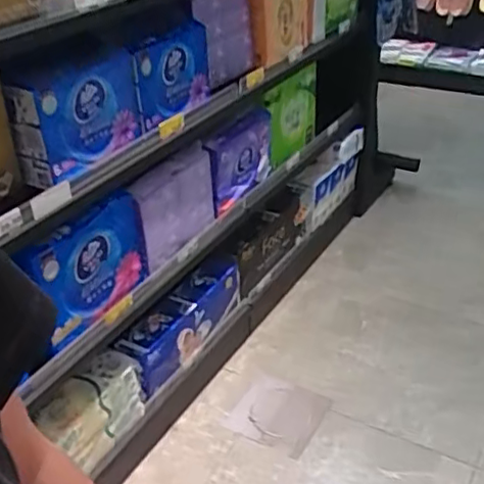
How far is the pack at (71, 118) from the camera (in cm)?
130.9
